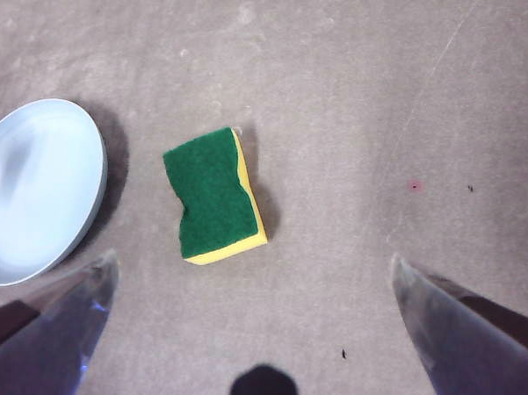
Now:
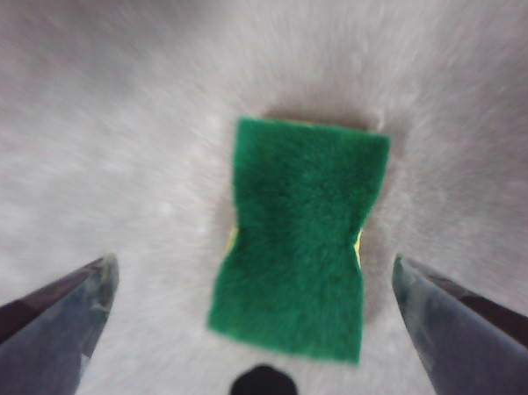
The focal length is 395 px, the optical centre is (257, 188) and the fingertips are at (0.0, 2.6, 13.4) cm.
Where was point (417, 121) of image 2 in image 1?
[257, 122]
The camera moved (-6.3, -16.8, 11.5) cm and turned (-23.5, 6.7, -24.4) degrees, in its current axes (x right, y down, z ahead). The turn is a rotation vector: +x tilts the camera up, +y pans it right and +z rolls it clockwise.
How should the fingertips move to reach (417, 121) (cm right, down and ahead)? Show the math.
Match in image 1: (257, 122)
Lens distortion: small
With the camera's turn undone = (257, 122) rotated by (23.5, -6.7, 24.4) degrees = (278, -67)
Shift in y = -67 - 121 = -188 px
Pixels from centre = -67 - 188 = -255 px
Depth = (focal length · move down - pixels from centre · move ahead) / shift = (395 · (-16.8) - (-255) · 11.5) / (-188) = (-6636 - (-2932.5)) / (-188) = -3703.5 / (-188) = 19.7 cm
Right of the camera = (x - centre x) · depth / focal length = (417 - 257) · 19.7 / 395 = 8.0 cm
Down from the camera = (y - centre y) · depth / focal length = (121 - 188) · 19.7 / 395 = -3.3 cm
From the fingertips = (right, down, depth) - fingertips = (8.0, -3.3, 19.7) - (0.0, 2.6, 13.4) = (8.0, -5.9, 6.3) cm
Between the fingers? no
